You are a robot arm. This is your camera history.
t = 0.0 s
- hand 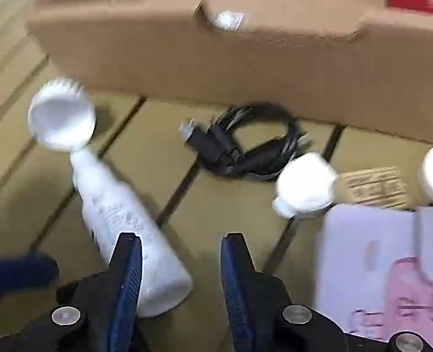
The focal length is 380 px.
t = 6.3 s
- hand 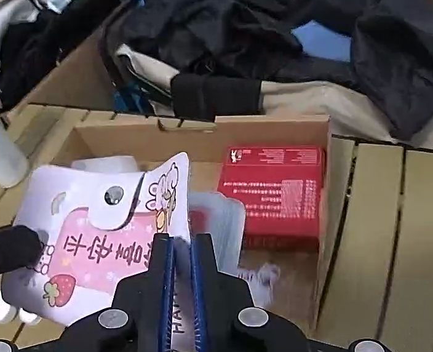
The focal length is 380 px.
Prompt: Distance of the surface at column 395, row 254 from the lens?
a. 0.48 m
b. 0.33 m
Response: b

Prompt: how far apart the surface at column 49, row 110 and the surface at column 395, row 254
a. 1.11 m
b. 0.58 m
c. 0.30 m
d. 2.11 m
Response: b

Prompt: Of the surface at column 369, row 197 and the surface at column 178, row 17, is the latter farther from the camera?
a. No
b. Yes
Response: b

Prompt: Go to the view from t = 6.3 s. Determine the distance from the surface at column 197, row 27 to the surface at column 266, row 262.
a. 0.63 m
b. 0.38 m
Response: b

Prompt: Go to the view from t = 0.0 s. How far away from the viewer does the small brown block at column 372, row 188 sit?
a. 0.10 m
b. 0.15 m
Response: b

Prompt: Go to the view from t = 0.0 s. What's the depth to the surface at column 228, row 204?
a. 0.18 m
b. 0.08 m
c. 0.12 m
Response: a

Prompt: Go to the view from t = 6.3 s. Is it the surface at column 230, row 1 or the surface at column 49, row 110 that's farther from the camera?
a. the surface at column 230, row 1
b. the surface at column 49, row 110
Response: b

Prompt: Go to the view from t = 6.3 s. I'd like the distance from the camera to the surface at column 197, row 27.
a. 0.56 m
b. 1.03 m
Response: a

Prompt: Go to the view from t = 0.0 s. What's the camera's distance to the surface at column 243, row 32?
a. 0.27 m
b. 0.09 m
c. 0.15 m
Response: c

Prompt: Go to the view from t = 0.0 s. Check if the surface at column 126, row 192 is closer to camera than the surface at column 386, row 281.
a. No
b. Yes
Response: a

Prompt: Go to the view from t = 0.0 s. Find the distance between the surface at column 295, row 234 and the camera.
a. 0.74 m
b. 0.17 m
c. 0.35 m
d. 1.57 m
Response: b

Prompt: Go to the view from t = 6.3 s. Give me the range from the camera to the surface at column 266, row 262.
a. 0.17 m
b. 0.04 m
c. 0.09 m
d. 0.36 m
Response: d

